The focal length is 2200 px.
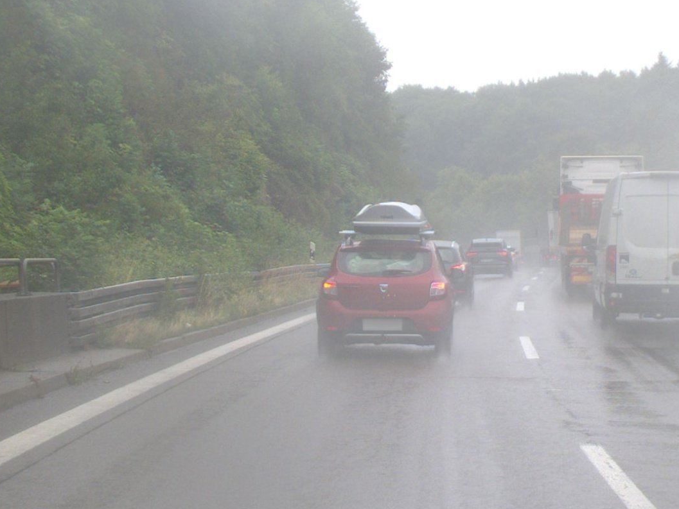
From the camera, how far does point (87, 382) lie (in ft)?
72.3

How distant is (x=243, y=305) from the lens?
122 ft

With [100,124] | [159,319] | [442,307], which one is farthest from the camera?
[100,124]

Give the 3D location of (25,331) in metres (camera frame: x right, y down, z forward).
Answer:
(-3.22, 0.78, 22.65)

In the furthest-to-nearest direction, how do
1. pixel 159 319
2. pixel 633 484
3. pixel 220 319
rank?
pixel 220 319 > pixel 159 319 > pixel 633 484

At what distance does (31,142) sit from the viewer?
143 feet

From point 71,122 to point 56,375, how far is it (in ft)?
79.9

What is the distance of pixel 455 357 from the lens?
2667 cm

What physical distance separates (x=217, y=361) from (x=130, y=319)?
123 inches

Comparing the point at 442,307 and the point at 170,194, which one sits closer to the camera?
the point at 442,307

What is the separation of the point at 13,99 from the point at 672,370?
611 inches

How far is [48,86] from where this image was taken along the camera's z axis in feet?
153

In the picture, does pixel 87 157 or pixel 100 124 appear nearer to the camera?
pixel 87 157

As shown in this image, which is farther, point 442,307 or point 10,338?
point 442,307

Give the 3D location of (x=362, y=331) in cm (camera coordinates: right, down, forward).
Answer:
(28, 92, 2666)

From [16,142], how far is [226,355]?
52.7 ft

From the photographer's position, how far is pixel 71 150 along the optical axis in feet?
152

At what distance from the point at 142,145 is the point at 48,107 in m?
11.1

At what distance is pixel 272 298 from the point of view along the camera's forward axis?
1554 inches

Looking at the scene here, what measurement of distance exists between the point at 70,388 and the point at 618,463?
24.6ft

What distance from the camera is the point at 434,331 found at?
1048 inches

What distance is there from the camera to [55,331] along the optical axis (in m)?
24.2

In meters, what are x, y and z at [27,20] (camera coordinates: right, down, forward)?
(-6.46, -4.80, 45.81)
